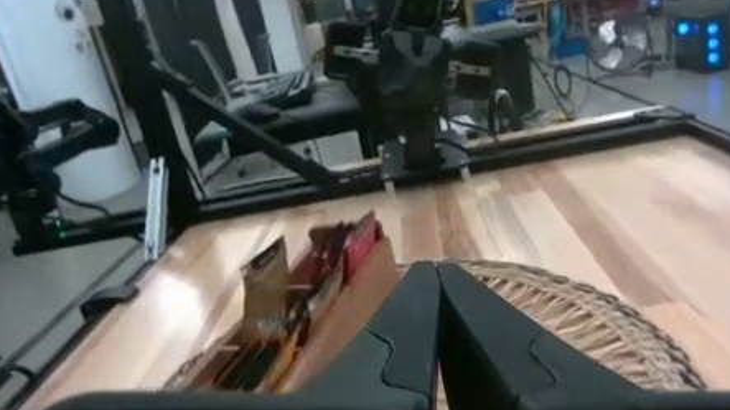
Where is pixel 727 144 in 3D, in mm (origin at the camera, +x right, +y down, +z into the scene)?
(441, -74, 625)

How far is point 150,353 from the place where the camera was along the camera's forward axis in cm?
48.7

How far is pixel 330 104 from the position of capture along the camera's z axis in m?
1.167

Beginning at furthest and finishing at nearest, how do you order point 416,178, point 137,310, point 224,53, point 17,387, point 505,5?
1. point 224,53
2. point 505,5
3. point 416,178
4. point 137,310
5. point 17,387

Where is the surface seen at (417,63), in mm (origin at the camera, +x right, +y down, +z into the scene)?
(55, -146, 543)

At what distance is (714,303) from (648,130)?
41.2 centimetres

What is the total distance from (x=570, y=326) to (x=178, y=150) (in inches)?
23.27

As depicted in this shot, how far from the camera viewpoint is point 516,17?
1.153 meters

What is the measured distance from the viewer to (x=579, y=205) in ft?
1.920

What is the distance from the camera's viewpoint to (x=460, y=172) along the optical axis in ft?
2.425

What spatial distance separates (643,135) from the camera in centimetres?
72.6

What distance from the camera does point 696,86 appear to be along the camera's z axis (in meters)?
4.083

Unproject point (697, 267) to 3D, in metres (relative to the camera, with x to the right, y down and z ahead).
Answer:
(0.272, 0.051, 0.425)

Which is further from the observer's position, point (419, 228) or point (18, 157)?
point (18, 157)

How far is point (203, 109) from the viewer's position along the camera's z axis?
2.439 ft

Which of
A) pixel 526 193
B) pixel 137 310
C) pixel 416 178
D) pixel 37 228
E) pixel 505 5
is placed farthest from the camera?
pixel 505 5

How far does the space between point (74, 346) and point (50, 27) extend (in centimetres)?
445.4

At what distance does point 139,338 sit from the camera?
518 millimetres

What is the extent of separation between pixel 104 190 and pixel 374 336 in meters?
4.959

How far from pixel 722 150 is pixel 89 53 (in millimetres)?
4774

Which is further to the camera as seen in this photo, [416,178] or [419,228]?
[416,178]

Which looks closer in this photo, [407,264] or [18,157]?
[407,264]

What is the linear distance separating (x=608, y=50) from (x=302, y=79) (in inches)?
159.35
